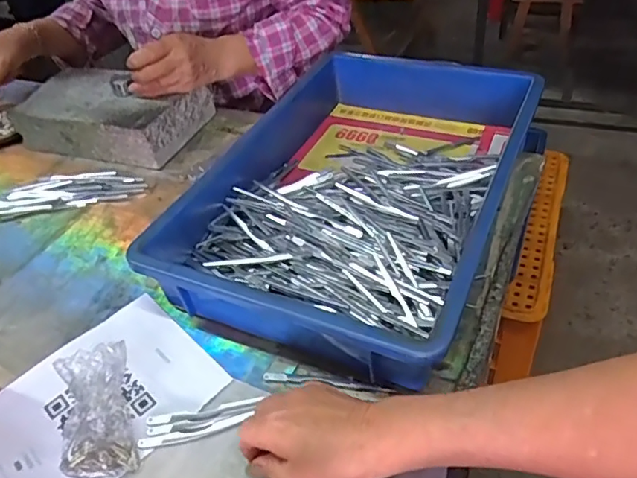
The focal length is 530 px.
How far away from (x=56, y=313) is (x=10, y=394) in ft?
0.305

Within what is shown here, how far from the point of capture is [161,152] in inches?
26.97

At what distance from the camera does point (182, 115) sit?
0.711 meters

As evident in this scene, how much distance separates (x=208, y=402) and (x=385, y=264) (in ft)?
0.625

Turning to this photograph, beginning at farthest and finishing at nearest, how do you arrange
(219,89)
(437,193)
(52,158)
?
(219,89) > (52,158) > (437,193)

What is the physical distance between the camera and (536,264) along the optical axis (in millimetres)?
875

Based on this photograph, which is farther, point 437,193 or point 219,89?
point 219,89

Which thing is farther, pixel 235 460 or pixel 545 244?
pixel 545 244

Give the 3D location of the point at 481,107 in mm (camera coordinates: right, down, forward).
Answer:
(212, -170, 684)

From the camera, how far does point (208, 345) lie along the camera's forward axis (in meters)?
0.475

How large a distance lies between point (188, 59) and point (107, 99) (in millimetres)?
127

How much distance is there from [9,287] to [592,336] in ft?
3.329

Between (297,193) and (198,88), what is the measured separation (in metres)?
0.256

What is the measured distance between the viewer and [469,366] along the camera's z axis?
41.8cm

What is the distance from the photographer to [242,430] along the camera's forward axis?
1.215 feet

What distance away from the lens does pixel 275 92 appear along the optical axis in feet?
2.599

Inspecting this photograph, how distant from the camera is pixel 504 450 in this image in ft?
1.021

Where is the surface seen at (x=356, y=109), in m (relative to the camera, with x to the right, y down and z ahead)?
(0.052, -0.179, 0.734)

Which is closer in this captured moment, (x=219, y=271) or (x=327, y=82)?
(x=219, y=271)

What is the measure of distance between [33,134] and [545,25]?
5.818ft

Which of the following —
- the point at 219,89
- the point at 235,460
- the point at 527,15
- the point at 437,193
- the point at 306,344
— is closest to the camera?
the point at 235,460

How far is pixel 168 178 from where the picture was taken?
670 mm

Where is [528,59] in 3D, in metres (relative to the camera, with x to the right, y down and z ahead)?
(0.718, -0.611, 1.800)
